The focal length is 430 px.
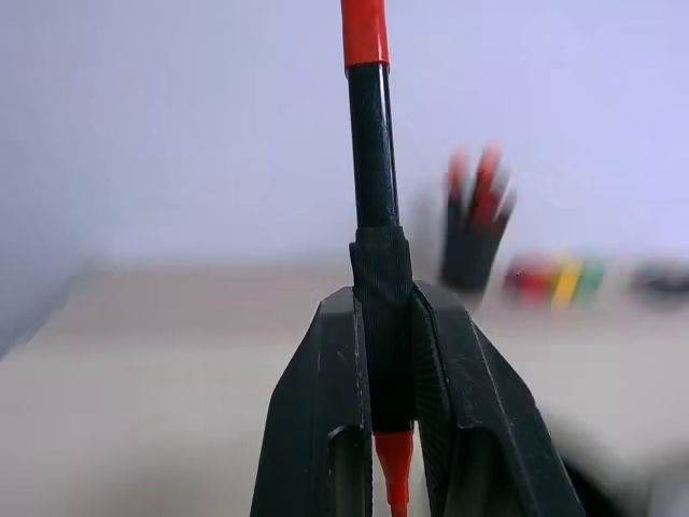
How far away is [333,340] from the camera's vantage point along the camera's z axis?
7.5cm

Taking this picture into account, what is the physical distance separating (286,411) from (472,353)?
31 millimetres

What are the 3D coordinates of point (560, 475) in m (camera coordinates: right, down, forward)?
(0.028, 0.028, 0.055)

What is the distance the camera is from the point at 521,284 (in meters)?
0.575

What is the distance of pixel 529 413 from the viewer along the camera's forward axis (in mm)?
62

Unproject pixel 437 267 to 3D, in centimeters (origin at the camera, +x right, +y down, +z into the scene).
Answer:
(13.3, 1.0, 61.8)

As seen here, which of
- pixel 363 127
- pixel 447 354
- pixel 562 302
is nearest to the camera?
pixel 447 354

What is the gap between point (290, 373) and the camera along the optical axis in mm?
70

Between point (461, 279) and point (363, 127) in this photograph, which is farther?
point (461, 279)

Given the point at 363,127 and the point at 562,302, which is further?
the point at 562,302

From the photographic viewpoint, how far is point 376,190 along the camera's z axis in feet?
0.308

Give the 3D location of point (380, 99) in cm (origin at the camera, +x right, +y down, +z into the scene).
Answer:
(0.8, -3.6, 9.5)

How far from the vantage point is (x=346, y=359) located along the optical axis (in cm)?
7.0

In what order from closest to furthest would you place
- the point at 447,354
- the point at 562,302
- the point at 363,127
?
the point at 447,354 < the point at 363,127 < the point at 562,302

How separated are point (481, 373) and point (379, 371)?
0.029 meters

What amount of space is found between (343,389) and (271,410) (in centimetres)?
1.1

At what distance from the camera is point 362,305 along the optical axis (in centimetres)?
9.2

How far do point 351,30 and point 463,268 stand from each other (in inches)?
19.02

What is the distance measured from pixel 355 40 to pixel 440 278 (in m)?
0.511

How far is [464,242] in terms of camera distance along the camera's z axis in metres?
0.537

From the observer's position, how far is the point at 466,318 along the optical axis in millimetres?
79
